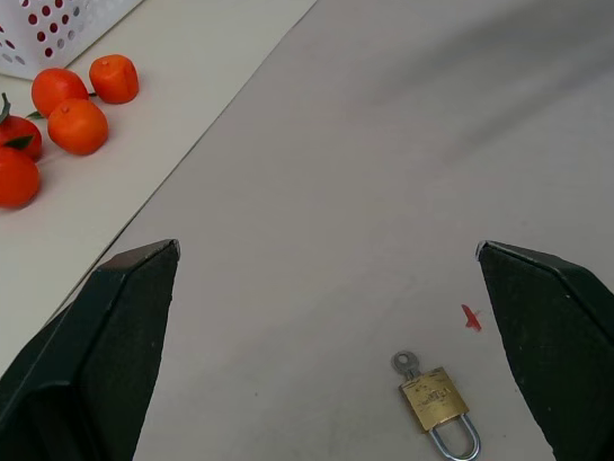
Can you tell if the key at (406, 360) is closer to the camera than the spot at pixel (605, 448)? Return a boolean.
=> False
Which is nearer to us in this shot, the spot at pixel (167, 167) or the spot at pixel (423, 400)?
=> The spot at pixel (423, 400)
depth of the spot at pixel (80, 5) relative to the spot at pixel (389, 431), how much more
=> About 17.8 cm
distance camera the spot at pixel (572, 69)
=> About 34.9 cm
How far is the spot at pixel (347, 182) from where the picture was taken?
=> About 29.5 cm
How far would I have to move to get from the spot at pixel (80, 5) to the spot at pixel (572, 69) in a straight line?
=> About 41.6 cm
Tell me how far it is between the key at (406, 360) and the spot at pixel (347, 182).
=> About 12.4 cm
